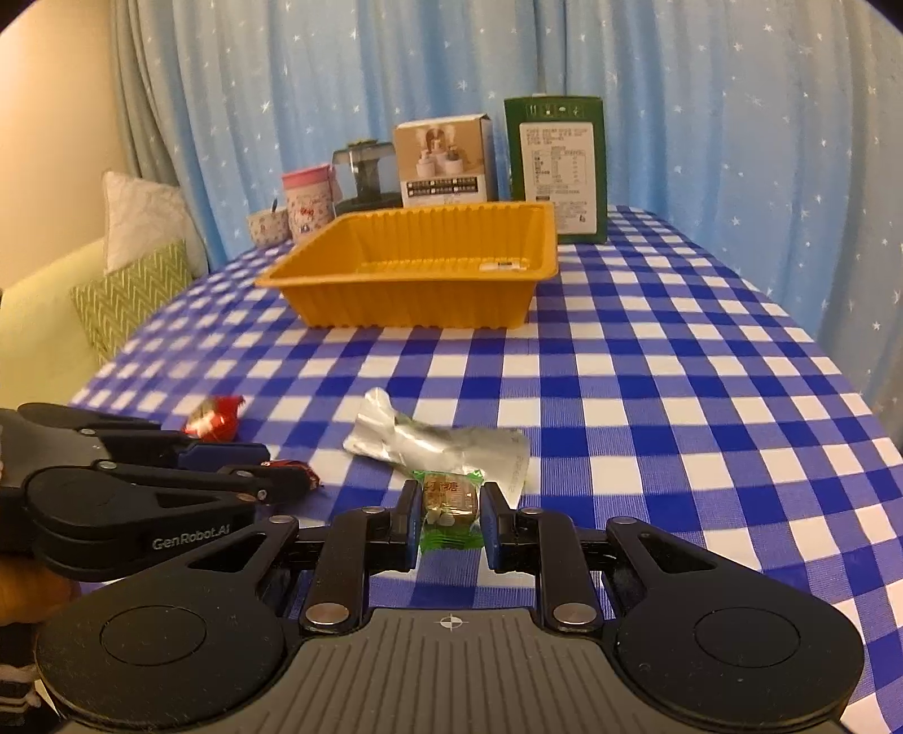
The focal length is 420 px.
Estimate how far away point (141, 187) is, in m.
1.047
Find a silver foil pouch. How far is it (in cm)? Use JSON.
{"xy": [441, 438], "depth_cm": 22.6}
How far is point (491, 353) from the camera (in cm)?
33.3
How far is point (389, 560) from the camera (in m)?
0.088
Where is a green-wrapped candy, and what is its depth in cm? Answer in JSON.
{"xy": [450, 509], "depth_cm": 12.7}
